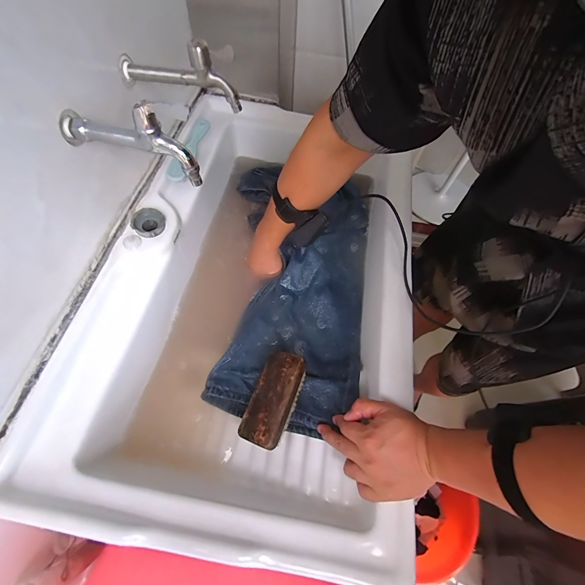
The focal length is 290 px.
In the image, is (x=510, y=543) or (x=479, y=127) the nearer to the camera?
(x=479, y=127)

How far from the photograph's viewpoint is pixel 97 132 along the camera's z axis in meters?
0.36

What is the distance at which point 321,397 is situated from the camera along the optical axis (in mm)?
448

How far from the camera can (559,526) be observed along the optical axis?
0.22m

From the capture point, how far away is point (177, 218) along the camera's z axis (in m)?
0.51

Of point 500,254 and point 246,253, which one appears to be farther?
point 246,253

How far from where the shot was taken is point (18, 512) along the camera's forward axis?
313 mm

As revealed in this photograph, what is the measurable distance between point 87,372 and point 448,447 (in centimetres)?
47.1

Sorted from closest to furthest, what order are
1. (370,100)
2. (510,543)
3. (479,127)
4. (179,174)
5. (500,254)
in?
1. (479,127)
2. (370,100)
3. (500,254)
4. (179,174)
5. (510,543)

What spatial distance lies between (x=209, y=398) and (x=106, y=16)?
586 millimetres

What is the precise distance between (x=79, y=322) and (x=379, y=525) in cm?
48.1

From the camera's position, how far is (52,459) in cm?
35.2

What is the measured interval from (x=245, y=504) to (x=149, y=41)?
754 mm

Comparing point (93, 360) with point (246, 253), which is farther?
point (246, 253)

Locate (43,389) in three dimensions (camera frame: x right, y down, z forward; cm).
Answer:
(-32.6, 12.7, 37.7)

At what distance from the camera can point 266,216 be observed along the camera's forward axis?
525mm

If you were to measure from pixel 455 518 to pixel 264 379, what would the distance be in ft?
2.28

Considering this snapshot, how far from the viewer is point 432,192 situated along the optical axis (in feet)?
5.45

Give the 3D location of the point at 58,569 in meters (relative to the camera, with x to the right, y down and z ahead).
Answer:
(-0.365, 0.432, 0.449)

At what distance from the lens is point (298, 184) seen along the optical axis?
44.2 centimetres

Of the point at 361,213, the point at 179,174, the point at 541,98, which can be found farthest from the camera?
the point at 361,213

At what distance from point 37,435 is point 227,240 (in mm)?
435

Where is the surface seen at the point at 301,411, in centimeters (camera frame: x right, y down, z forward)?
(1.5, 18.4, 44.6)
